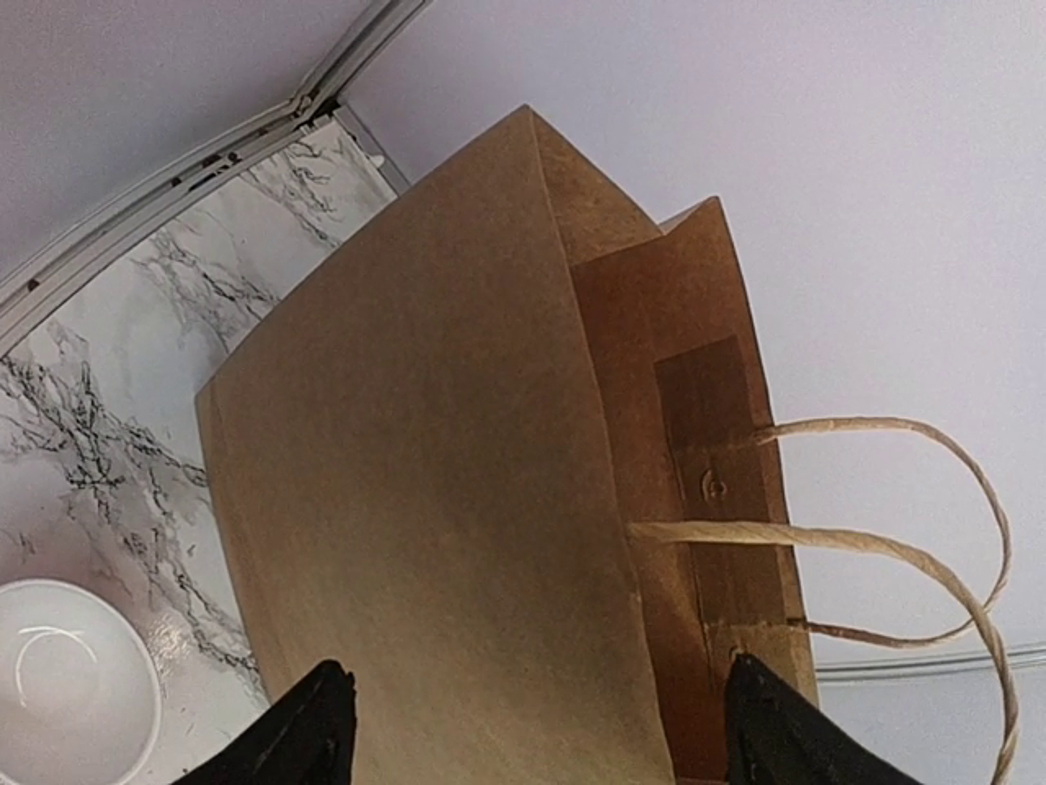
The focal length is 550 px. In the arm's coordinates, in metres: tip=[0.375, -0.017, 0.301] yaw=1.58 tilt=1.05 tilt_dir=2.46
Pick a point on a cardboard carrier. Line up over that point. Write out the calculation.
Cardboard carrier: pixel (514, 372)
Spot straight below the gripper: (188, 591)
Error right in the image ≈ 0.006 m
Error up in the image ≈ 0.067 m
Image right, in the arm's axes = (cos(yaw), sin(yaw)) = (cos(1.58), sin(1.58)) = (-0.009, 1.000)
Image up, in the arm's axes = (-sin(yaw), cos(yaw)) = (-1.000, -0.009)
Move = error right × image right + error up × image up = 0.006 × (-0.009, 1.000) + 0.067 × (-1.000, -0.009) = (-0.067, 0.005) m
New position = tip + move = (0.375, -0.017) + (-0.067, 0.005) = (0.308, -0.012) m
Distance to move = √((-0.067)² + 0.005²) = 0.067 m
Lined up before moving (within 0.02 m)? 0.067 ≥ 0.02, so no
